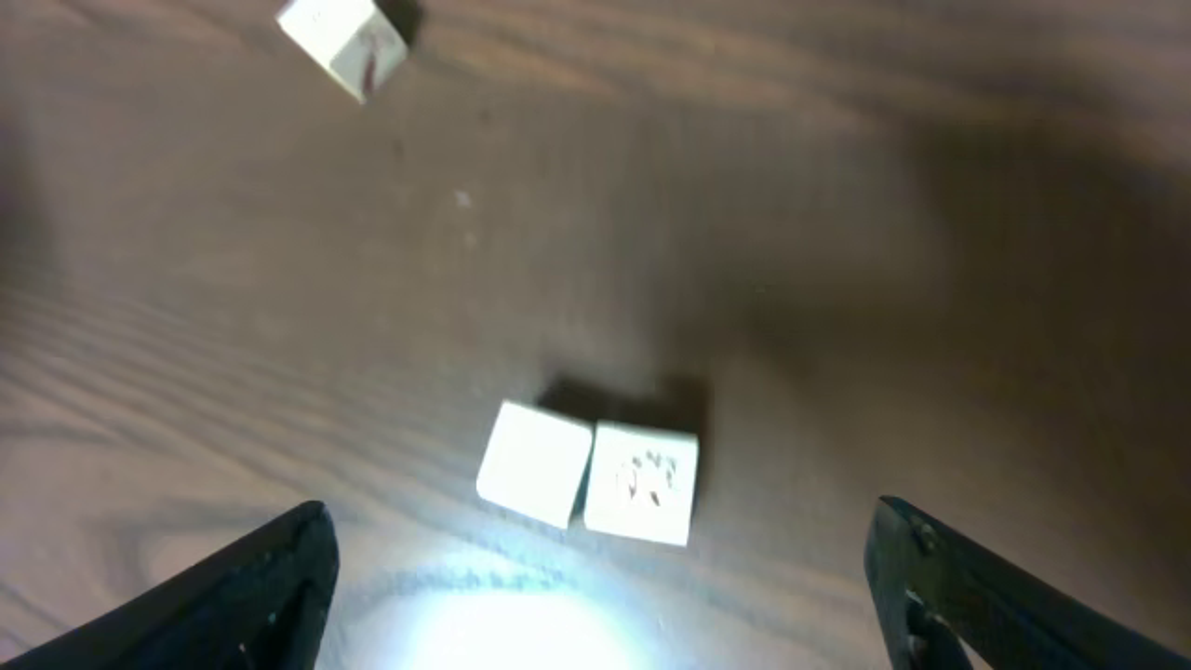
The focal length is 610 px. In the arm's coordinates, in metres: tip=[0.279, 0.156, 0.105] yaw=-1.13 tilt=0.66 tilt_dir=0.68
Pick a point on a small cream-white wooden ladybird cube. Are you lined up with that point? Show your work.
Small cream-white wooden ladybird cube: at (639, 509)
Where the gripper would land if lowered straight down: (641, 511)
Gap right in the picture ≈ -0.001 m
Gap up in the picture ≈ 0.000 m
Picture right, in the arm's axes = (cos(yaw), sin(yaw)) = (cos(-1.13), sin(-1.13)) = (0.427, -0.904)
Picture up, in the arm's axes = (-sin(yaw), cos(yaw)) = (0.904, 0.427)
Move = gap right · picture right + gap up · picture up = -0.001 · (0.427, -0.904) + 0.000 · (0.904, 0.427) = (0.000, 0.001) m
Goal = tip + move = (0.279, 0.156) + (0.000, 0.001) = (0.279, 0.157) m
Length of the move = √(0.000² + 0.001²) = 0.001 m
Lined up (within 0.02 m)? 0.001 < 0.02, so yes
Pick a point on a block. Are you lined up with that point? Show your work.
Block: at (540, 443)
Where the gripper would land if lowered straight down: (641, 511)
Gap right in the picture ≈ -0.031 m
Gap up in the picture ≈ 0.019 m
Picture right, in the arm's axes = (cos(yaw), sin(yaw)) = (cos(-1.13), sin(-1.13)) = (0.427, -0.904)
Picture up, in the arm's axes = (-sin(yaw), cos(yaw)) = (0.904, 0.427)
Move = gap right · picture right + gap up · picture up = -0.031 · (0.427, -0.904) + 0.019 · (0.904, 0.427) = (0.004, 0.036) m
Goal = tip + move = (0.279, 0.156) + (0.004, 0.036) = (0.283, 0.192) m
Length of the move = √(0.004² + 0.036²) = 0.036 m
Lined up (within 0.02 m)? 0.036 ≥ 0.02, so no
